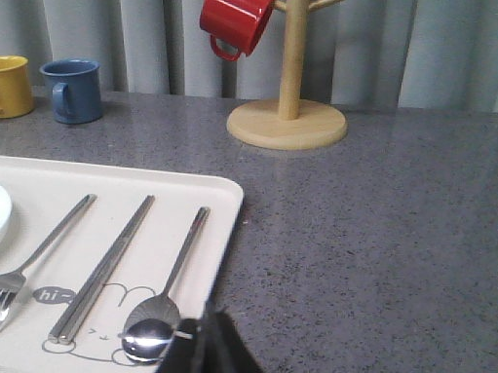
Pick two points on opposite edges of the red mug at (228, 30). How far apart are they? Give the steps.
Real size: about 6.7 cm
Edges: (205, 30), (263, 30)
Size in pixels = 263 - 205 = 58 px
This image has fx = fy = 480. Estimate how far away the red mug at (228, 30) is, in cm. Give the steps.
Depth = focal length * real size / size in pixels = 480 * 6.7 / 58 = 55.4 cm
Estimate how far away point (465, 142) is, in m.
0.558
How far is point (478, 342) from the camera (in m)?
0.303
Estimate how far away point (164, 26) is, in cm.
71.0
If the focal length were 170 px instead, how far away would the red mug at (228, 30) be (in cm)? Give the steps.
Depth = focal length * real size / size in pixels = 170 * 6.7 / 58 = 19.6 cm
